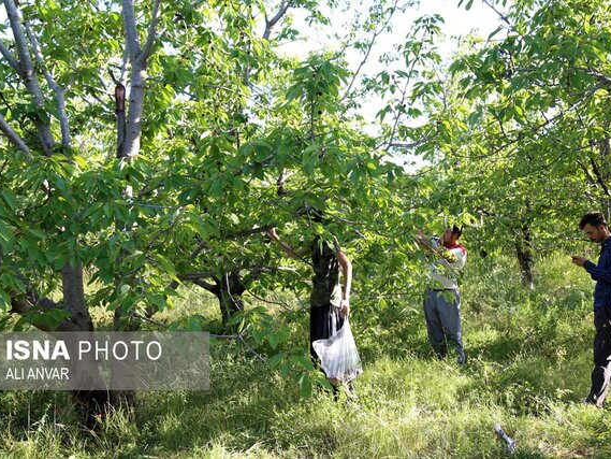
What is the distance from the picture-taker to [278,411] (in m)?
4.64

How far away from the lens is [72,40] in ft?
15.0

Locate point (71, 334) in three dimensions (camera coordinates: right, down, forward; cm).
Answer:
(-191, 86, 447)

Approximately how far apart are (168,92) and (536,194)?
397 centimetres

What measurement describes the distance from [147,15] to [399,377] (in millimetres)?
4176

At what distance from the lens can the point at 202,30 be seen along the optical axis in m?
4.45

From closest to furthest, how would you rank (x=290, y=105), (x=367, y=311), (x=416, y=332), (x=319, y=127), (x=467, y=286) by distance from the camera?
(x=319, y=127) < (x=290, y=105) < (x=367, y=311) < (x=416, y=332) < (x=467, y=286)

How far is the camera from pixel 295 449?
4.01 m

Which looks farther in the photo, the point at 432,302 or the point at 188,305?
the point at 188,305

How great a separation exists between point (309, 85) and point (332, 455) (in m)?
2.54

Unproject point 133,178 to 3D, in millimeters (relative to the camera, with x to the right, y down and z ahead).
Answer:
(-1060, -312, 3369)

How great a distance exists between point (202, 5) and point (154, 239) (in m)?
2.42

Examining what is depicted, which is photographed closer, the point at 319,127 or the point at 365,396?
the point at 319,127

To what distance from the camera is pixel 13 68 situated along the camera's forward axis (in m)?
4.33

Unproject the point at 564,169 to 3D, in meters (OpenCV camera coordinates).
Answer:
(2.35, -0.55, 4.90)

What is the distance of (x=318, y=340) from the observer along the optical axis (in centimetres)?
449

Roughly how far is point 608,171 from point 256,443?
4.59m

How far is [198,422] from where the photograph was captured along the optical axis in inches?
180

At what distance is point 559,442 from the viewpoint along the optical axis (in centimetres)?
387

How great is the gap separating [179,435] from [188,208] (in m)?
2.37

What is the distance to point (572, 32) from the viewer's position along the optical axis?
3719 millimetres

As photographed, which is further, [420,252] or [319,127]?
[420,252]

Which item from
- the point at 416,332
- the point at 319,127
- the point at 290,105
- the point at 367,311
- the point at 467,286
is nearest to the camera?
the point at 319,127
